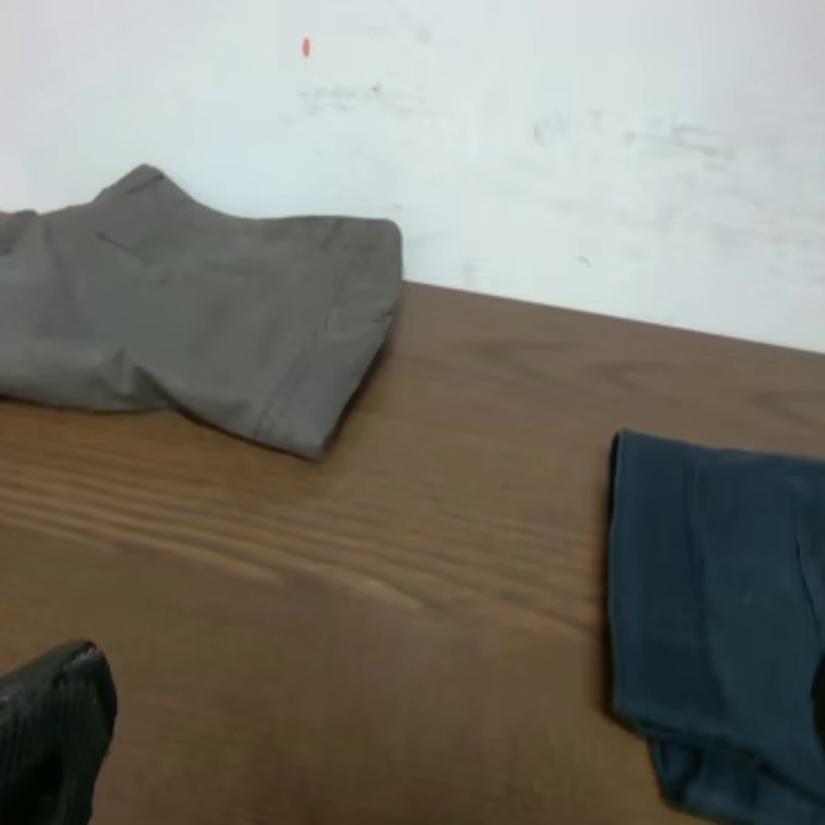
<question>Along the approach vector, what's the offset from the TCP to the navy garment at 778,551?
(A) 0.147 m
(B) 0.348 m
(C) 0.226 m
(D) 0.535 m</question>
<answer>C</answer>
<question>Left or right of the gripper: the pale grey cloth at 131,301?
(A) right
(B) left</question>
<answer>B</answer>
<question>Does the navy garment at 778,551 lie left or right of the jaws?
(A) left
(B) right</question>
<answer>B</answer>
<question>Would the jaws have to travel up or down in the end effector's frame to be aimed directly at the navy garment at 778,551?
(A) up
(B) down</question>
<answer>B</answer>
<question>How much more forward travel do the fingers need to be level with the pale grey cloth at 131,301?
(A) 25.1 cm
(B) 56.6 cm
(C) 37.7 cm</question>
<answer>C</answer>
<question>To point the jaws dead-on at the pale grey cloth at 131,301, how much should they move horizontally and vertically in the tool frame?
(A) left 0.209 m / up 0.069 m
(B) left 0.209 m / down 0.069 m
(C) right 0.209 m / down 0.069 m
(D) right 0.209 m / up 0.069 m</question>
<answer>B</answer>
